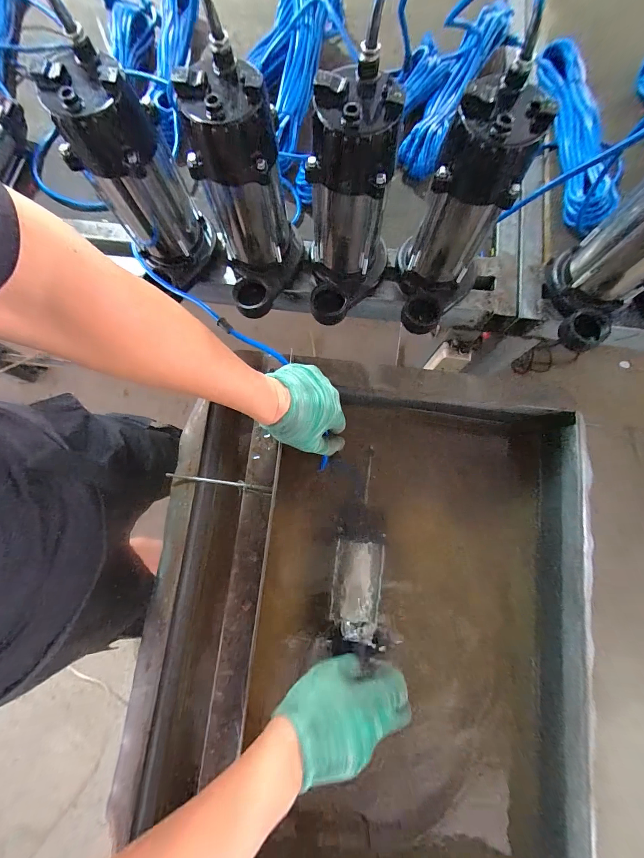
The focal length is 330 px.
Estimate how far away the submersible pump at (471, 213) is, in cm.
41.6
